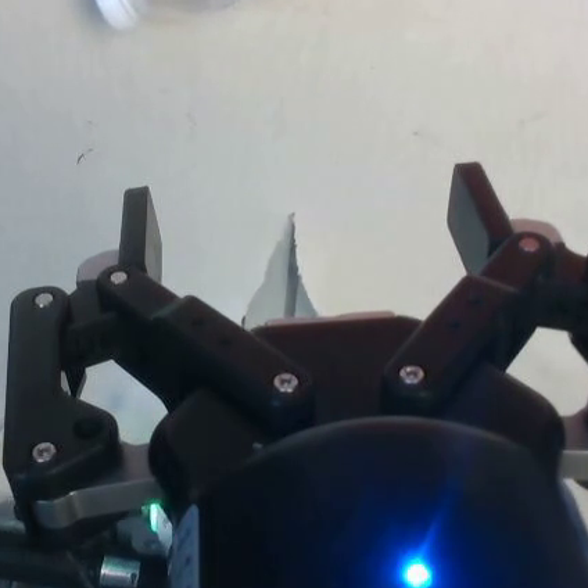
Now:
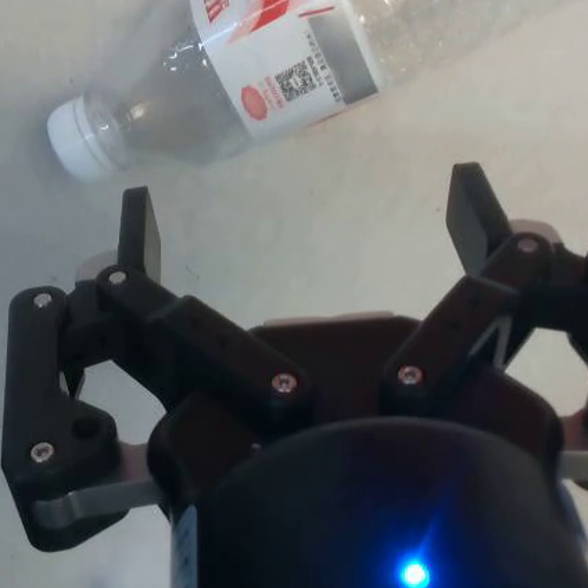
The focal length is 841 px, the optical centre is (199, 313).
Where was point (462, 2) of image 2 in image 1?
out of view
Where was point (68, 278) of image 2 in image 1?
[101, 122]
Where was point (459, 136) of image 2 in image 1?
[386, 9]
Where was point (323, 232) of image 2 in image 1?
[290, 86]
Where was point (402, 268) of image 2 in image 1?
[349, 117]
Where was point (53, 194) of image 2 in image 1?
[92, 53]
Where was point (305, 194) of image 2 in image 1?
[276, 55]
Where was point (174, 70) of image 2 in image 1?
out of view
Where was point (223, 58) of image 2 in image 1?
out of view
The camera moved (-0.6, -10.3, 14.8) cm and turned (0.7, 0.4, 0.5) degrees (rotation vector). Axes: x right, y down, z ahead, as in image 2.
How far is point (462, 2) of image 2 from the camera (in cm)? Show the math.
Same point in image 1: out of view, so can't triangulate
Estimated depth: about 33.5 cm
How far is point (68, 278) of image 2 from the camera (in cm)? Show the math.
Same point in image 1: (101, 122)
Lens distortion: small
Corrected for the turn = (101, 122) rotated by (-0.7, -0.4, -0.5) degrees = (94, 134)
Disparity in y = 134 - 278 = -144 px
Pixels from centre = 134 - 313 = -179 px
Depth = (focal length * move down - pixels from centre * move ahead) / disparity = (841 * (-10.3) - (-179) * 14.8) / (-144) = (-8662.3 - (-2649.2)) / (-144) = -6013.1 / (-144) = 41.8 cm
